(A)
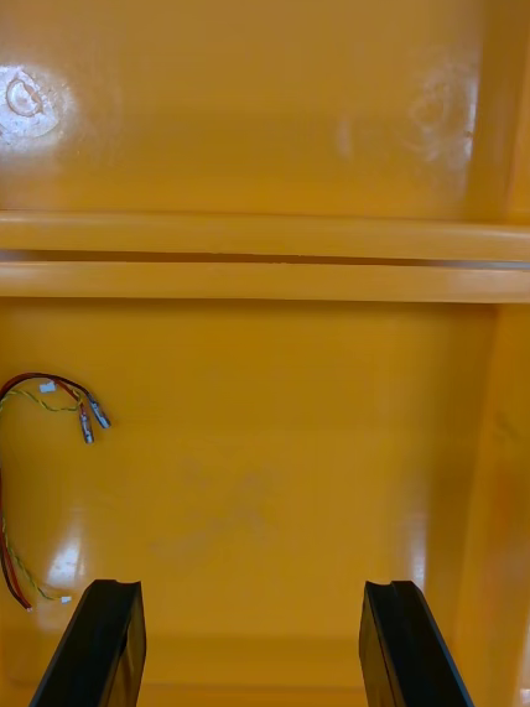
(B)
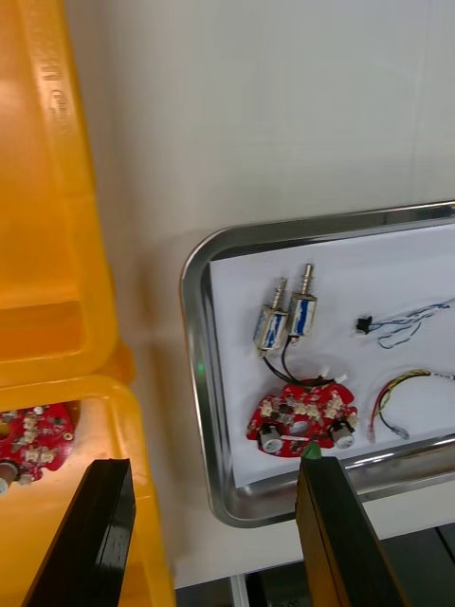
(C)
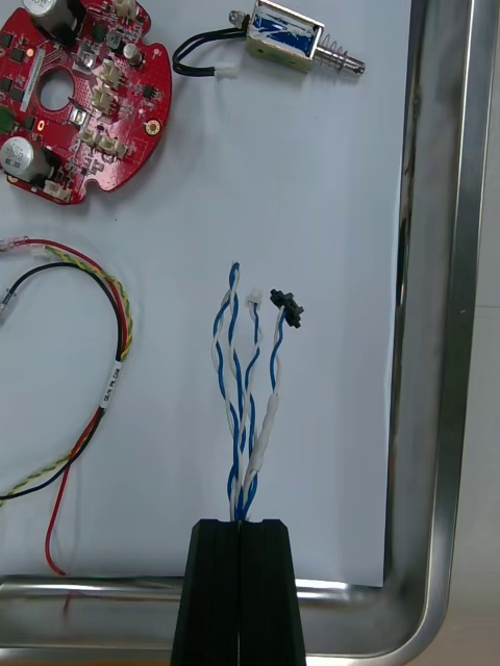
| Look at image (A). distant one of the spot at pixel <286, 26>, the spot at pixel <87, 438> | the spot at pixel <87, 438> |
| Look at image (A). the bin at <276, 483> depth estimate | 29.5 cm |
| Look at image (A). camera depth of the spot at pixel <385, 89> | 25.0 cm |
